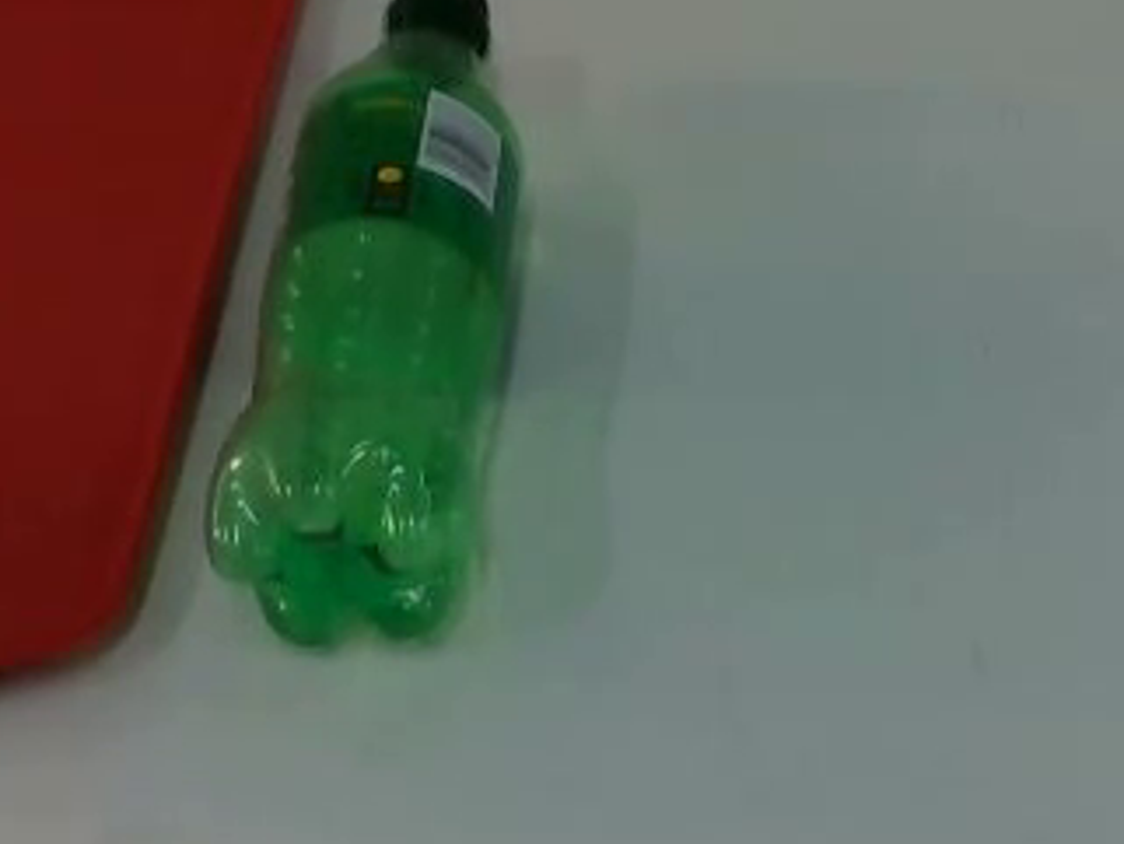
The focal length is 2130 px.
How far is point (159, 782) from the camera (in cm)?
48.9
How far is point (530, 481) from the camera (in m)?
0.550
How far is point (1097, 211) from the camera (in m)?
0.614
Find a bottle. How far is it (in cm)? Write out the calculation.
Pixel: (344, 509)
Edge pixels: (268, 293), (504, 322)
Span in the image = sqrt((504 - 268)^2 + (322 - 293)^2) = 238 px
Real span: about 5.8 cm
Distance from the camera = focal length * real span / span in the image = 2130 * 5.8 / 238 = 51.9 cm
